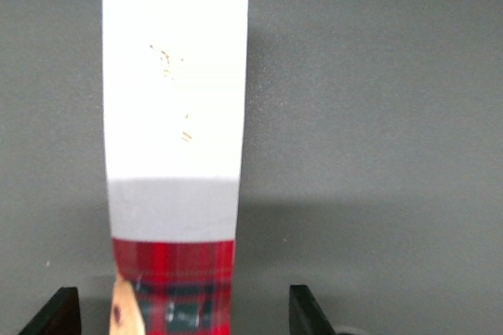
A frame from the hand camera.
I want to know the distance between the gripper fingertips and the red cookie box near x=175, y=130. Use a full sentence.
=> The red cookie box sits 9.1 centimetres from the gripper's fingertips.
